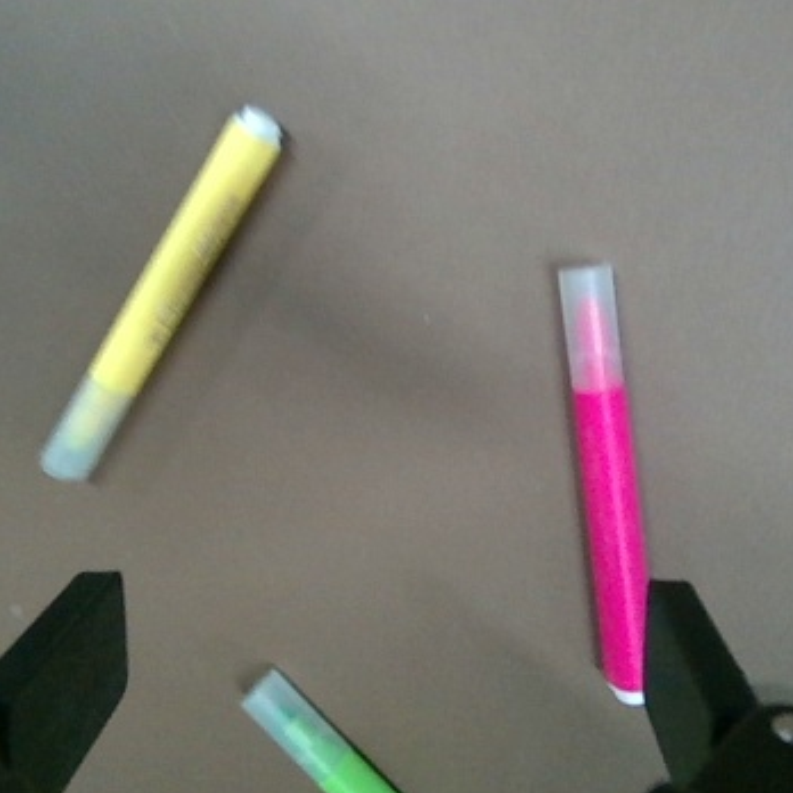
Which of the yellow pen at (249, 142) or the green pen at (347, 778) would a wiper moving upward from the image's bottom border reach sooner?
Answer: the green pen
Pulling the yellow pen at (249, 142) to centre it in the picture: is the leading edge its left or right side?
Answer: right
